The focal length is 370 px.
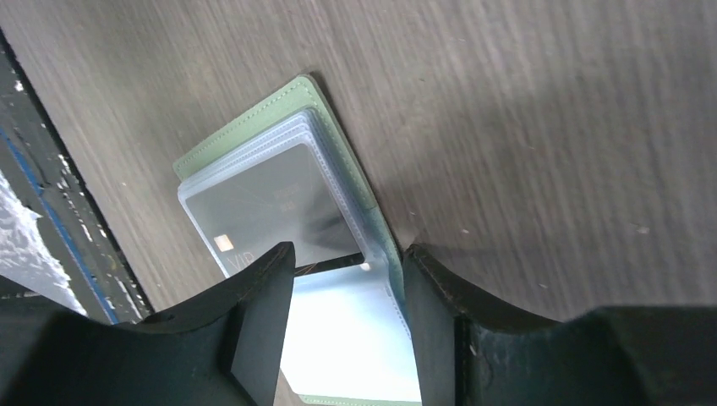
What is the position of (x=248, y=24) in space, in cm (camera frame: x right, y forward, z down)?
(-4.3, 14.7, -7.4)

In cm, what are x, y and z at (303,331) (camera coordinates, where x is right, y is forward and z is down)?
(-2.6, 18.6, 6.3)

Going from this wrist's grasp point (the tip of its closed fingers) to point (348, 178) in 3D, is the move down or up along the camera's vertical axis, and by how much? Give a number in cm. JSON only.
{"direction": "up", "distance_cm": 3.0}

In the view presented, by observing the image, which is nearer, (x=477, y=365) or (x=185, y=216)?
(x=477, y=365)

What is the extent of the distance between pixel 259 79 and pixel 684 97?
0.142 metres

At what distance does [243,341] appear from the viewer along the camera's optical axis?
82 millimetres

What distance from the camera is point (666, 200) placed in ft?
0.338

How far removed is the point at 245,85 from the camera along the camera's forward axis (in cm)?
15.9

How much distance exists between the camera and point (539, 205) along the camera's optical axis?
0.393 ft

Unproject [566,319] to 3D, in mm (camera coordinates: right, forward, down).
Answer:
(77, 132, 41)

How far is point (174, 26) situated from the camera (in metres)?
0.166

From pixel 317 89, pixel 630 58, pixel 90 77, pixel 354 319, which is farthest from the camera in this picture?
pixel 90 77

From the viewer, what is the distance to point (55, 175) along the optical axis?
27.4cm

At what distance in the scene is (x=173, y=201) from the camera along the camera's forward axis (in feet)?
0.707

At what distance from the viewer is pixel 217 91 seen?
16.8 cm

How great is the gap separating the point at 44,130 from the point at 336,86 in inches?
9.60

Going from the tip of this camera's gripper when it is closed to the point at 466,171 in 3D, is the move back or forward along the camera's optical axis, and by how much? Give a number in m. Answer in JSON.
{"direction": "back", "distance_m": 0.022}

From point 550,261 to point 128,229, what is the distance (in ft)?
0.852

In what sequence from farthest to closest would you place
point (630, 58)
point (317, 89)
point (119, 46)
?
point (119, 46) > point (317, 89) > point (630, 58)

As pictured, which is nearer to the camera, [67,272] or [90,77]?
[90,77]

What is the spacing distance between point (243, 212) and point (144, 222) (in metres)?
0.111

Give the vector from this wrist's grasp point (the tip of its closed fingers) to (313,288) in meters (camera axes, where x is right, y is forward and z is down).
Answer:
(-0.016, 0.022, 0.020)

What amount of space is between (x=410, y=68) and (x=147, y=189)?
18.2 centimetres

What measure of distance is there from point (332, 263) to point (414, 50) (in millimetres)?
91

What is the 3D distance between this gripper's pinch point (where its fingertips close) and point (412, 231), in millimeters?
28

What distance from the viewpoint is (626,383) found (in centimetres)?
3.4

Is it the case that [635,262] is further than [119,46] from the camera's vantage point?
No
